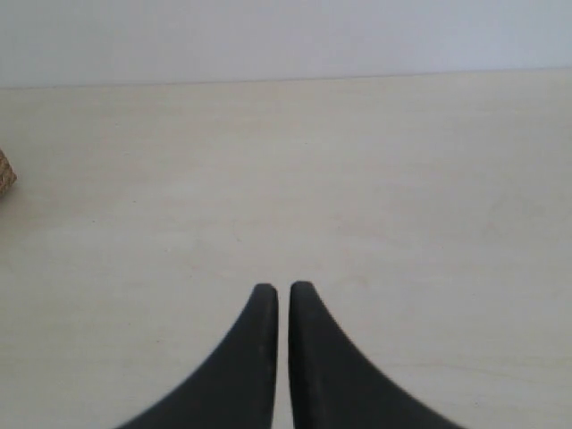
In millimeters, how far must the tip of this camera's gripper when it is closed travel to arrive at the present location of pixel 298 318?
25

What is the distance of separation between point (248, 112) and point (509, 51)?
14.20 inches

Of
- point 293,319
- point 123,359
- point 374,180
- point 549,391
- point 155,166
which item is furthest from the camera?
point 155,166

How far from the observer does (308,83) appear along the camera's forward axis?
65.2cm

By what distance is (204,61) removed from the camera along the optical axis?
2.179ft

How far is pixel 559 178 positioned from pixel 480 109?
0.151 metres

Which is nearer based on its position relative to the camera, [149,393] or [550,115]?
[149,393]

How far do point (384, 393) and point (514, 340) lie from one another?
27.3 centimetres

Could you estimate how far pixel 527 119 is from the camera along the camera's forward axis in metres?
0.516

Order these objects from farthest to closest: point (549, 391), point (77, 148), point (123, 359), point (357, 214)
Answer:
1. point (77, 148)
2. point (357, 214)
3. point (123, 359)
4. point (549, 391)

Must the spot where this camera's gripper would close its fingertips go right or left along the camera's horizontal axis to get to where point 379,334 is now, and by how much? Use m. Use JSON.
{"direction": "right", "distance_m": 0.067}

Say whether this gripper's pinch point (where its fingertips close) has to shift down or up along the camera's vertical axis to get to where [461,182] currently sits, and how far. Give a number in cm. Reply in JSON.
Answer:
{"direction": "up", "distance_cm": 4.6}

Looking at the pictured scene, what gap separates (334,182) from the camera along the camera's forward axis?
452 millimetres

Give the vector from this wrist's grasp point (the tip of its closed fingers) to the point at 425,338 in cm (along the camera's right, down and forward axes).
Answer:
(9.7, 6.5, 18.3)

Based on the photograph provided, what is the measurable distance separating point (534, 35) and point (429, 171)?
0.285 metres

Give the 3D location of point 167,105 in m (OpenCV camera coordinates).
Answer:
(-0.168, -0.131, 0.636)

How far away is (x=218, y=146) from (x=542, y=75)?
1.466 ft

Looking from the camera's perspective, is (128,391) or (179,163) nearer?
(128,391)

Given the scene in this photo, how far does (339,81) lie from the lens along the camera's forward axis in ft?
2.126

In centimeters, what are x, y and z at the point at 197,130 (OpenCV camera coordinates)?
(-11.3, -8.6, 56.9)

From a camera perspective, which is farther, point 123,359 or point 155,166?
point 155,166

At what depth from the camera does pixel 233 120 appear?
58.3 cm

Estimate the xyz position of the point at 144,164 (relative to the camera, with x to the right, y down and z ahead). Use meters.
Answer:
(-0.163, -0.037, 0.514)

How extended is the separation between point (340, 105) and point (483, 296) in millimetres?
332

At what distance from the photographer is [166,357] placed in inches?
12.17

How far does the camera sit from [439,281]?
0.341 meters

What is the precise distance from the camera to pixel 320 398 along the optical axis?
0.067m
